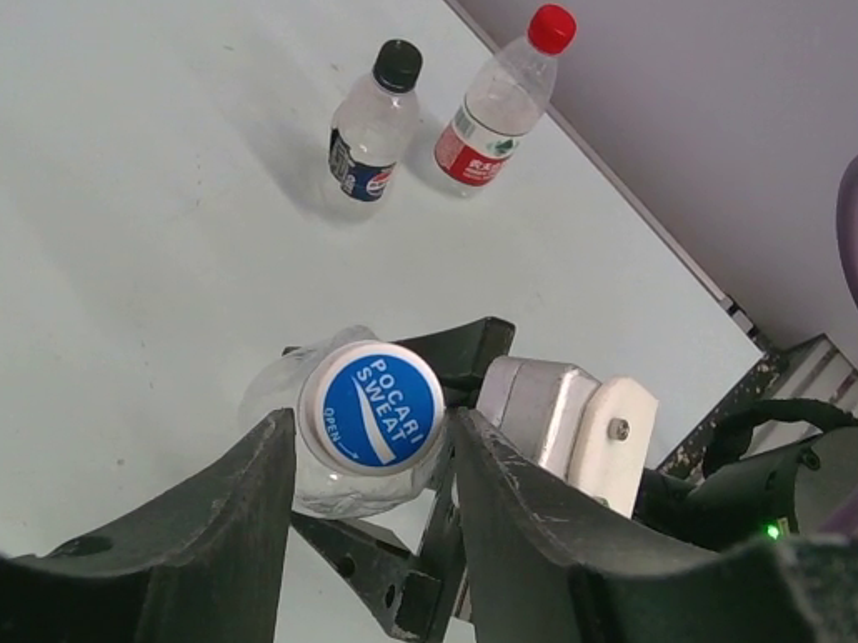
Q: In the camera image, does the red cap near (552, 29) fail to be on the gripper's right?
A: No.
Q: To move the view from the black cap near (397, 67) over to the red cap near (552, 29), should the frame pan right or left?
A: Right.
